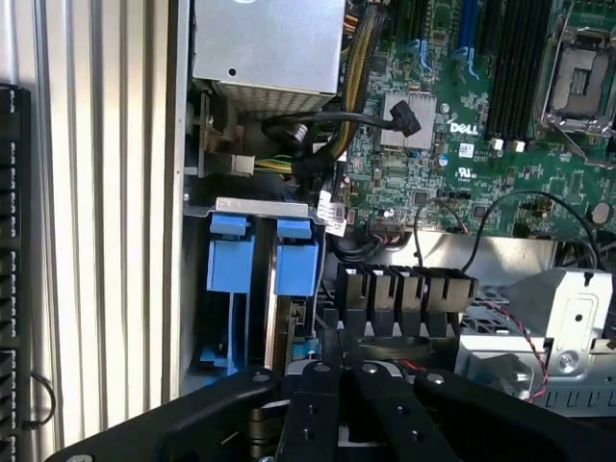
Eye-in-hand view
Is it the case that the point at (199, 192) lies farther from the camera than the point at (383, 284)?
Answer: No
Tell me whether the point at (514, 38) is closer to the camera than the disk at pixel (294, 288).
Answer: No
How far is it from the point at (514, 38) over to the disk at pixel (294, 288), in centimetres? A rough figure will do.
Answer: Approximately 29 cm
does the point at (282, 266) exceed 30 cm in distance from the camera
Answer: No
Estimate how far from the lens the point at (452, 74) is. [centimetres] A rough figure will do.
Answer: Approximately 32 cm
Give me the depth of the point at (332, 166). [centimetres] A rough figure will do.
Answer: Approximately 28 cm
Please give distance of the point at (282, 266) from the point at (383, 284). [centimetres] A rough figure will do.
Answer: Approximately 10 cm
Quick one: depth of the point at (16, 70), in centimetres? A rough figure will do.
Answer: Approximately 30 cm
